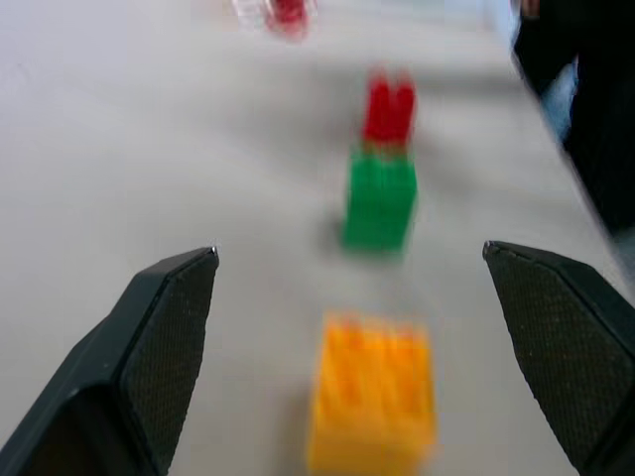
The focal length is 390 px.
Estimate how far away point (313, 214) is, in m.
0.211
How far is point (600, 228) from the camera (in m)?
0.225
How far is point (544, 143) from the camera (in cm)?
29.4
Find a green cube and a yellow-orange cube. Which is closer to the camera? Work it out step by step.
Green cube: at (381, 197), depth: about 17.4 cm
Yellow-orange cube: at (372, 397), depth: about 10.6 cm
Depths: 10.6 < 17.4
Closer to the camera: yellow-orange cube
